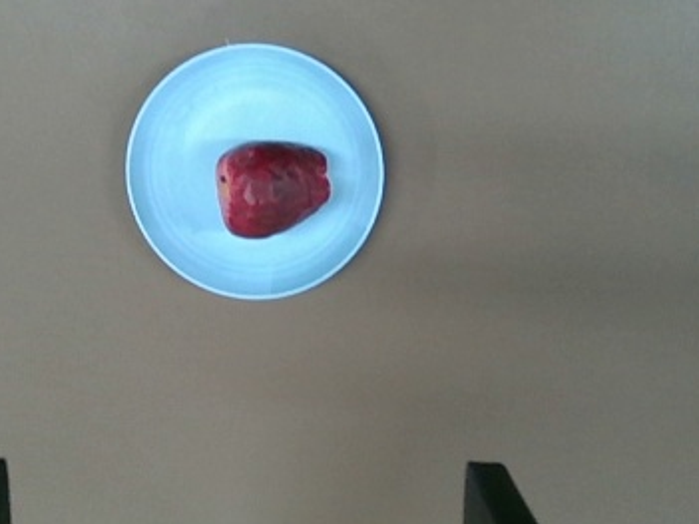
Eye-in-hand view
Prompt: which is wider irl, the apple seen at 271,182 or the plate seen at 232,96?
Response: the plate

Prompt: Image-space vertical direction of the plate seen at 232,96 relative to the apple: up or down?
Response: up

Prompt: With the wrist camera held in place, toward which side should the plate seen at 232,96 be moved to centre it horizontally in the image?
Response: right

